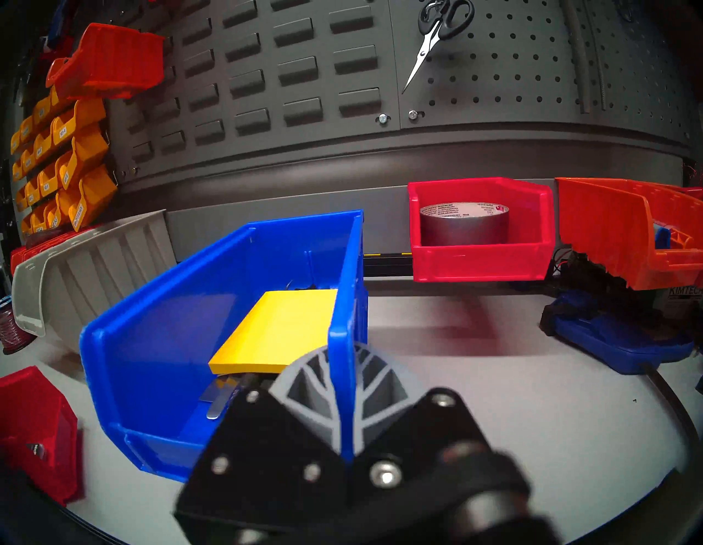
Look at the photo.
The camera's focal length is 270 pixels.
In terms of depth, which comes first from the camera: the point at <434, 241> or the point at <311, 73>? -> point at <434, 241>
Depth of the point at <594, 367> from the viewer (m)? Round it. -> 0.20
What's the depth of the point at <114, 302> in this frame (m)? Round it. -> 0.31
